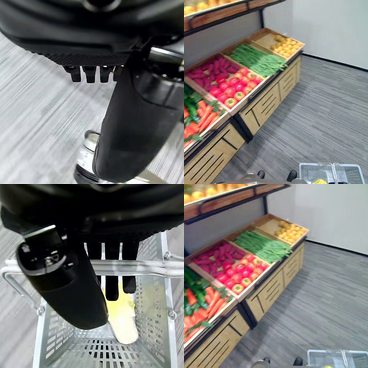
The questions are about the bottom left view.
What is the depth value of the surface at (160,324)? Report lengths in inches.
8.2 in
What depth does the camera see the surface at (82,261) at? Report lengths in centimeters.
6.4 cm
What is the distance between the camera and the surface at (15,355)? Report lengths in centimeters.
64.6 cm
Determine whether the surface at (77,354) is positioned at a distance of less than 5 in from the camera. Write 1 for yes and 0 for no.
0
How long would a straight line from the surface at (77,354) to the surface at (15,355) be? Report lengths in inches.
22.8 in
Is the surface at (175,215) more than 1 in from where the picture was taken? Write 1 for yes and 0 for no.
1
